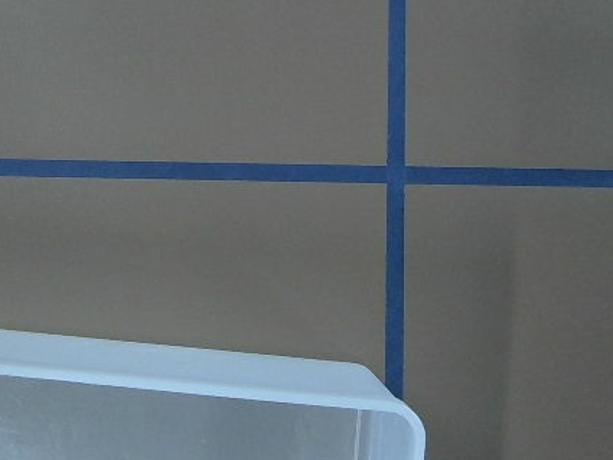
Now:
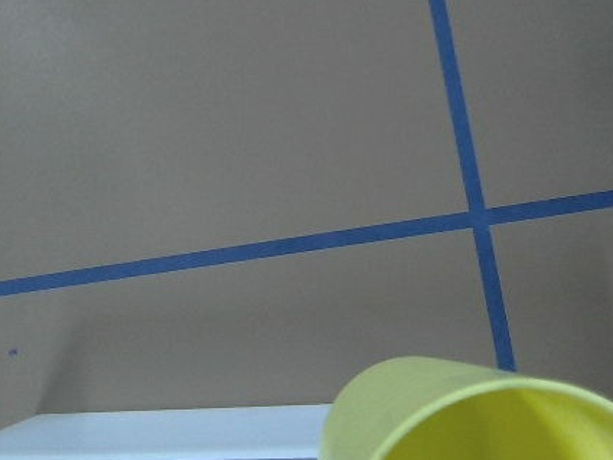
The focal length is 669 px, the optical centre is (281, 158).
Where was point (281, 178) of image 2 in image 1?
[192, 94]
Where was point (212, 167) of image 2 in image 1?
[116, 69]
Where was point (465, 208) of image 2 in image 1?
[383, 162]
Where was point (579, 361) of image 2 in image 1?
[469, 339]
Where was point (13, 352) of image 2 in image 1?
out of view
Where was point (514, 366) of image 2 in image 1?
[402, 332]
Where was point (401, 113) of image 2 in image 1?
[335, 48]
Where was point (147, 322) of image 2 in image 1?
[8, 229]
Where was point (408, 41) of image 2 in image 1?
out of view
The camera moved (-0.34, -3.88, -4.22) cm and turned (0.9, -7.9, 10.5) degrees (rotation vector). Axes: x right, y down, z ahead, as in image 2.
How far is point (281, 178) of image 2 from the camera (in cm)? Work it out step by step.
Same point in image 1: (192, 94)
Lens distortion: small
With the camera's turn undone = (192, 94) rotated by (-0.9, 7.9, -10.5) degrees = (275, 114)
Disparity in y = 114 - 178 = -64 px
Pixels from centre = 114 - 158 = -44 px
Depth = (focal length * move down - pixels from centre * move ahead) / disparity = (669 * (-3.88) - (-44) * (-4.22)) / (-64) = (-2595.72 - 185.68) / (-64) = -2781.4 / (-64) = 43.5 cm
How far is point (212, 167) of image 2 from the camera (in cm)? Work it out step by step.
Same point in image 1: (116, 69)
Lens distortion: small
With the camera's turn undone = (116, 69) rotated by (-0.9, 7.9, -10.5) degrees = (199, 104)
Disparity in y = 104 - 167 = -63 px
Pixels from centre = 104 - 158 = -54 px
Depth = (focal length * move down - pixels from centre * move ahead) / disparity = (669 * (-3.88) - (-54) * (-4.22)) / (-63) = (-2595.72 - 227.88) / (-63) = -2823.6 / (-63) = 44.8 cm
